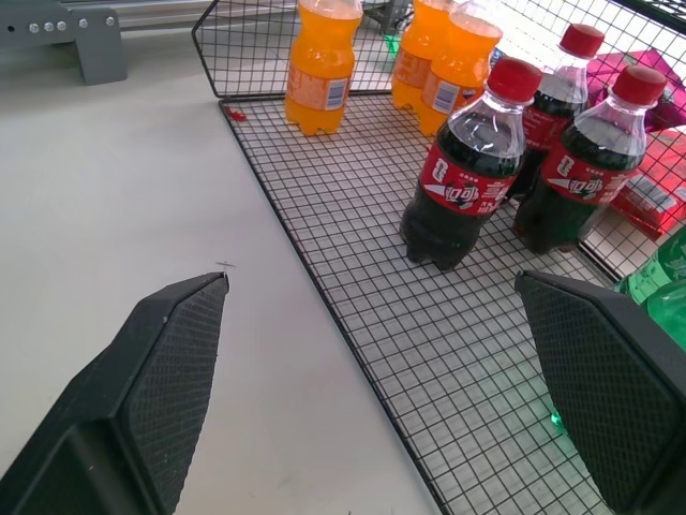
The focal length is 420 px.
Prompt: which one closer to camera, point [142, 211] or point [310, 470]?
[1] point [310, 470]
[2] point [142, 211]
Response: 1

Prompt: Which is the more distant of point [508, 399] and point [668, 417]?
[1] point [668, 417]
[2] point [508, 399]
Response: 2

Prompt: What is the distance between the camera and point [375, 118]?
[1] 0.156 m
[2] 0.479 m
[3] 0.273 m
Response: 2

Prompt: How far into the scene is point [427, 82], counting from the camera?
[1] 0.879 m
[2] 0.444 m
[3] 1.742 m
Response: 2

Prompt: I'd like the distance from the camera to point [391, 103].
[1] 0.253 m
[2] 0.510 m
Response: 2

